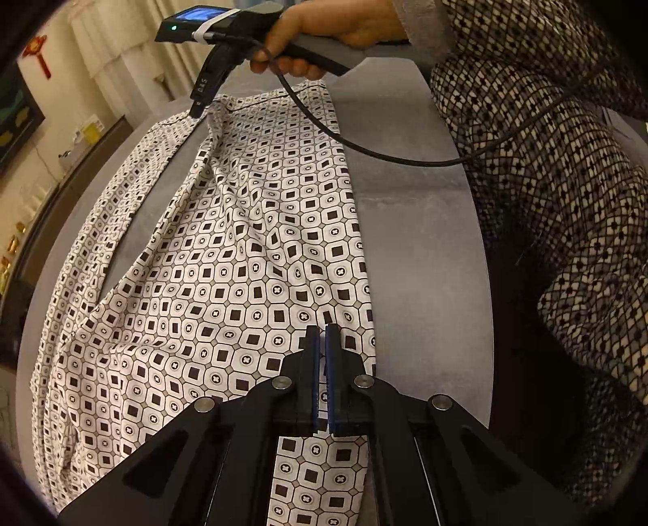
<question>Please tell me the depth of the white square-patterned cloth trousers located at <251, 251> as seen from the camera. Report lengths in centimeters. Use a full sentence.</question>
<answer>The white square-patterned cloth trousers located at <251, 251> sits 16.8 centimeters from the camera.</answer>
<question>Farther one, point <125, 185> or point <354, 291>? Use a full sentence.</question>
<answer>In this photo, of point <125, 185> and point <354, 291>, the more distant one is point <125, 185>.</answer>
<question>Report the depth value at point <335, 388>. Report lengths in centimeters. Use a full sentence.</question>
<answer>Seen from the camera, point <335, 388> lies at a depth of 8.0 centimeters.</answer>
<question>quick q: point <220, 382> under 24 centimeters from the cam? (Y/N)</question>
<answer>Y</answer>
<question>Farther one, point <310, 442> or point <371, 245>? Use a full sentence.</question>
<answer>Seen from the camera, of point <310, 442> and point <371, 245> the further one is point <371, 245>.</answer>
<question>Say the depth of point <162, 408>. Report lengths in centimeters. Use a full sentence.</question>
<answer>Point <162, 408> lies at roughly 11.3 centimeters from the camera.</answer>
